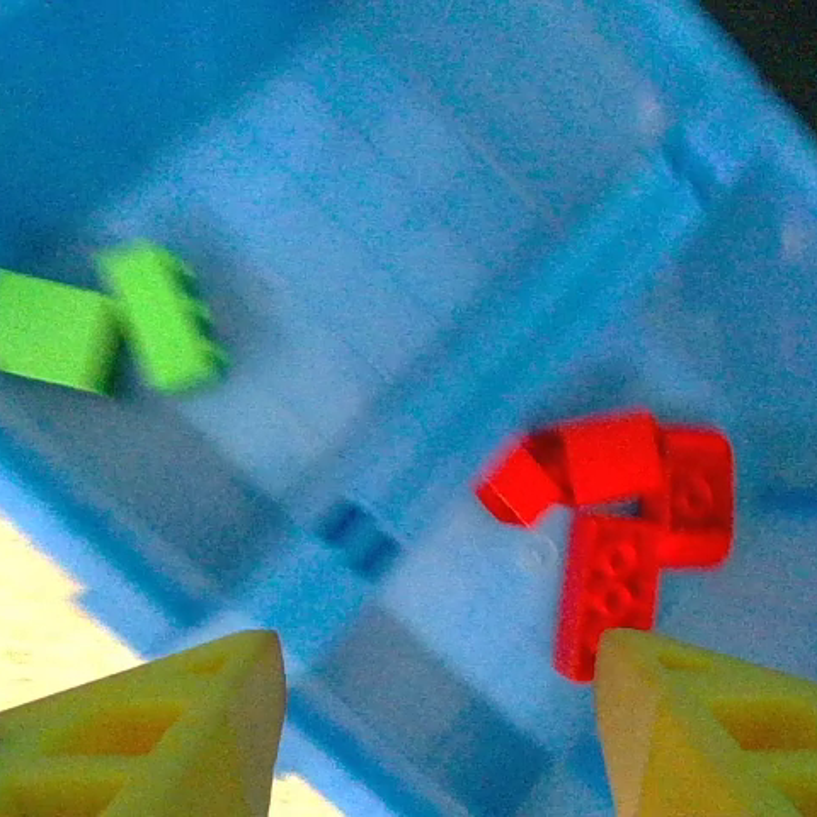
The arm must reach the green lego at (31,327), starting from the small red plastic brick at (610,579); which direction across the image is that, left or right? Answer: Left.
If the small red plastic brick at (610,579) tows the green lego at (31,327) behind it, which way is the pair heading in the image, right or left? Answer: Right.
